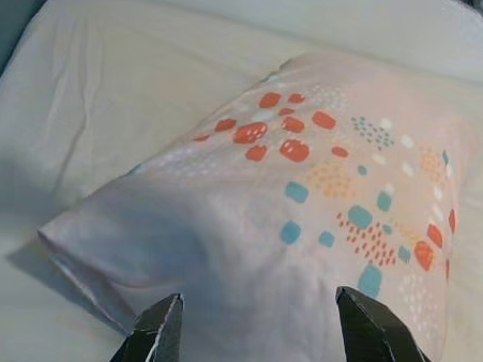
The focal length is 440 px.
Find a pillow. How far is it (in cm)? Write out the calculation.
Position in the image: (316, 185)
Opposite edges: (170, 146), (445, 330)
Apparent size = sqrt((445 - 170)^2 + (330 - 146)^2) = 331 px
Physical size ≈ 34.7 cm
Distance = focal length * physical size / apparent size = 440 * 34.7 / 331 = 46.1 cm
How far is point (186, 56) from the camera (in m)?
0.83
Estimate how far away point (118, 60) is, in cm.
76.1
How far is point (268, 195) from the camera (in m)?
0.43
